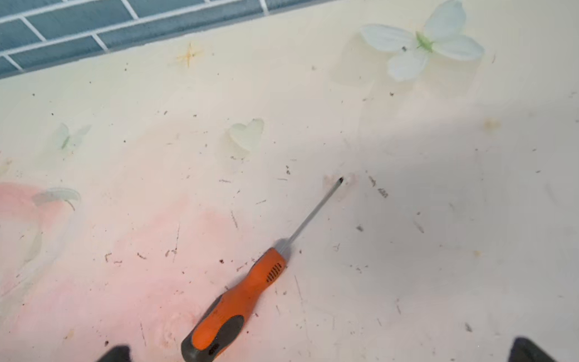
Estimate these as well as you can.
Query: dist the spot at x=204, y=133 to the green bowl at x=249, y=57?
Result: I can't answer that: there isn't a green bowl in the photo.
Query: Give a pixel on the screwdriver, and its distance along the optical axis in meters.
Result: x=234, y=304, 0.266 meters
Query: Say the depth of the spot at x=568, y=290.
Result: 0.235 meters
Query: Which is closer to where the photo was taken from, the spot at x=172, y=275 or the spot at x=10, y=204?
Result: the spot at x=172, y=275
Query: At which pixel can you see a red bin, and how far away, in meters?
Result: No red bin in view, so I can't say.
